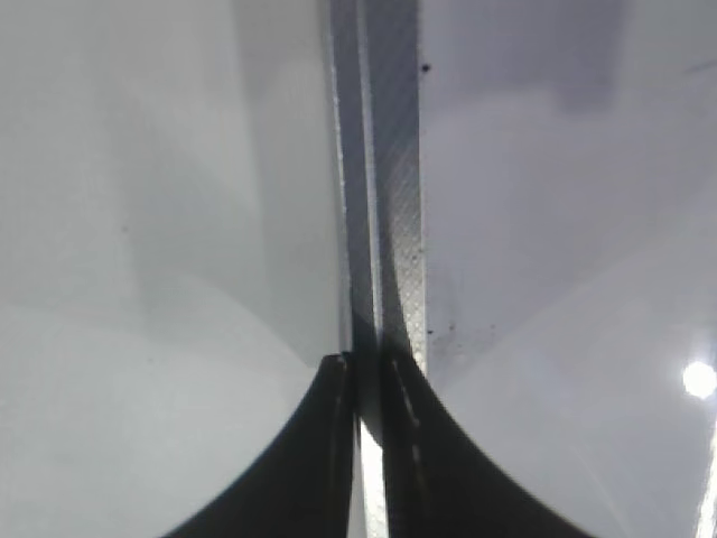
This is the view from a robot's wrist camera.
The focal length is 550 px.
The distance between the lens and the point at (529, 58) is 11.9 centimeters.
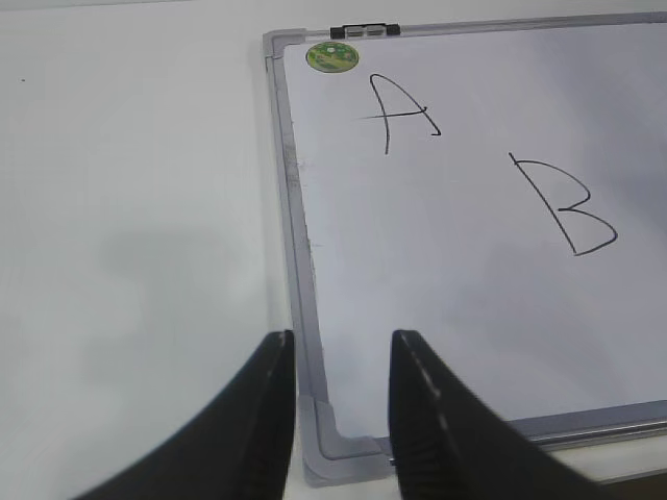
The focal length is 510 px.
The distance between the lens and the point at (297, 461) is 28.9 centimeters.
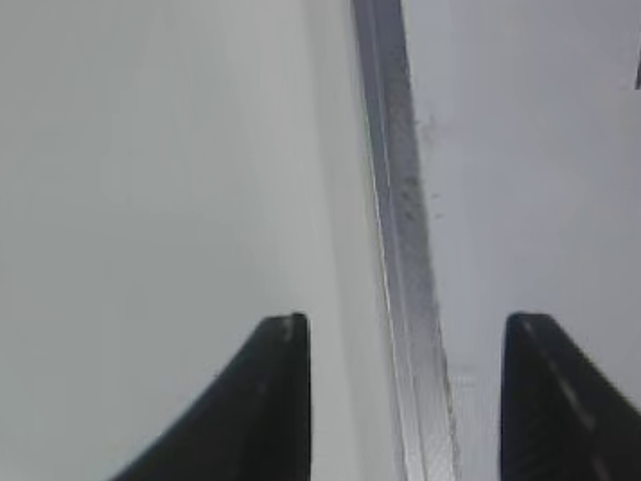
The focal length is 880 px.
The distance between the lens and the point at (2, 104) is 30.7 centimeters.
